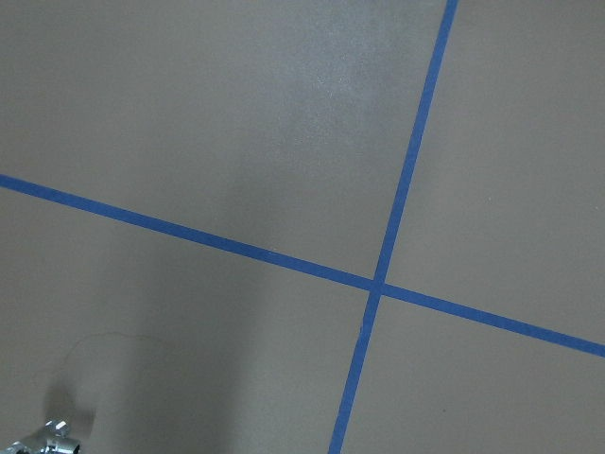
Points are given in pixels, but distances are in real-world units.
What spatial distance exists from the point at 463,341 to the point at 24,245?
0.381 meters

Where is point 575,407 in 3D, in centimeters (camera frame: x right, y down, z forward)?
(23.9, 15.9, 38.0)

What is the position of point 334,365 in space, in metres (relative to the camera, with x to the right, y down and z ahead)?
(0.027, 0.119, 0.369)

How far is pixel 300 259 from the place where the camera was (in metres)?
0.376

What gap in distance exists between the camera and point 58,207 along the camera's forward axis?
1.200 feet

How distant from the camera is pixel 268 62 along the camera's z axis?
393mm

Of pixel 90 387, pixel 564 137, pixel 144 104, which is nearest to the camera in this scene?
pixel 90 387

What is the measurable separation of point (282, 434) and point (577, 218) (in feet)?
1.063

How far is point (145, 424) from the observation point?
353 mm

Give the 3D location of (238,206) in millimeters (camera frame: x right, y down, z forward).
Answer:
(-55, -16, 377)

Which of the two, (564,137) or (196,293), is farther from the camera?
(564,137)

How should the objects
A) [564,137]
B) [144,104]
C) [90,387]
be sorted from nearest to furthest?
[90,387] → [144,104] → [564,137]

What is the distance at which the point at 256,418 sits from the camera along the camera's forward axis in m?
0.360

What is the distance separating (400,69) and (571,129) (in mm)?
170

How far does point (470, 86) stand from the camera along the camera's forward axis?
1.326 ft

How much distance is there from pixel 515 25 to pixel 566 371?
12.69 inches

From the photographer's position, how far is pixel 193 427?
355 mm

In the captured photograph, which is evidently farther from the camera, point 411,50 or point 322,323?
point 411,50

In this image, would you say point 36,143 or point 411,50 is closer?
point 36,143

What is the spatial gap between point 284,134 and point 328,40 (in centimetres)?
9.9

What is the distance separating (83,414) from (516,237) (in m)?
0.397

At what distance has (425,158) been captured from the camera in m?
0.394

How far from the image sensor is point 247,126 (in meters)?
0.385
